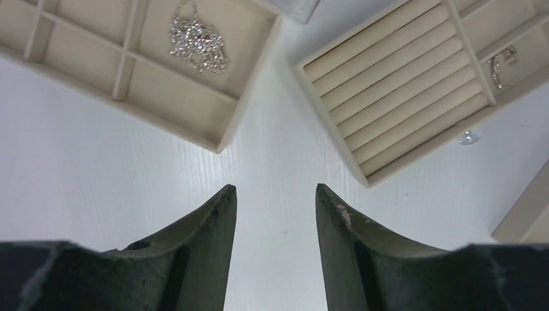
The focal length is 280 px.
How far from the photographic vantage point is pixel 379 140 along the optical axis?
0.879ft

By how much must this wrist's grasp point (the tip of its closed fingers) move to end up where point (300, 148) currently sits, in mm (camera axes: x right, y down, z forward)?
(24, -27, 132)

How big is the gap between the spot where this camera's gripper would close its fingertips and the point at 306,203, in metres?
0.150

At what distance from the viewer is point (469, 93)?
26.3 centimetres

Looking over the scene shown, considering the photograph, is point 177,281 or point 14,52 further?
point 14,52

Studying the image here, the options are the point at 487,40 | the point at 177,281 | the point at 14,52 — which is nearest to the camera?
the point at 177,281

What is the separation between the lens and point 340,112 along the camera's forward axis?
0.857 feet

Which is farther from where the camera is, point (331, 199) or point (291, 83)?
point (291, 83)

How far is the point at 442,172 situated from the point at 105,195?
349mm

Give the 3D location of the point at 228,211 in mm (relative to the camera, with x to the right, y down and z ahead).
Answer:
(-22, 23, 119)

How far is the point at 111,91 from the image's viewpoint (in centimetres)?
25.6

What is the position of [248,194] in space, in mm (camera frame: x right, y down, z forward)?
(-31, 39, 288)

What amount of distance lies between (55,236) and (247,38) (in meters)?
0.280

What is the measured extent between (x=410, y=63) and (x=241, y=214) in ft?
0.722

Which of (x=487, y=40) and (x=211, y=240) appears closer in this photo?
(x=211, y=240)

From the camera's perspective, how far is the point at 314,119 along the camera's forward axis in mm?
276

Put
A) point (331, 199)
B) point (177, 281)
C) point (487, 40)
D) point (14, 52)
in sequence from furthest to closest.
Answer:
point (487, 40) > point (14, 52) > point (331, 199) > point (177, 281)

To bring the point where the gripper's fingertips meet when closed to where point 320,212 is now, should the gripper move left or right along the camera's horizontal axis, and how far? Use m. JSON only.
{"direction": "right", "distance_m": 0.021}

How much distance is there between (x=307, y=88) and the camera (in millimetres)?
256

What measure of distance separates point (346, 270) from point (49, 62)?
304 millimetres

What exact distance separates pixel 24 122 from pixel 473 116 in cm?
42.7

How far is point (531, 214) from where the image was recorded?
0.938 feet

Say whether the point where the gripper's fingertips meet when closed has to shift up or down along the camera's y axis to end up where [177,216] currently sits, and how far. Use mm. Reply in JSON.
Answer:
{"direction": "down", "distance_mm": 44}

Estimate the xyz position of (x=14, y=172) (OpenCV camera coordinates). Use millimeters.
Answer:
(-259, 15, 271)

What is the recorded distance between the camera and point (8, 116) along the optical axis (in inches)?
10.27

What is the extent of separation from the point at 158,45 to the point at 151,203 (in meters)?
0.154

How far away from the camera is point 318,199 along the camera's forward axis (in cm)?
13.4
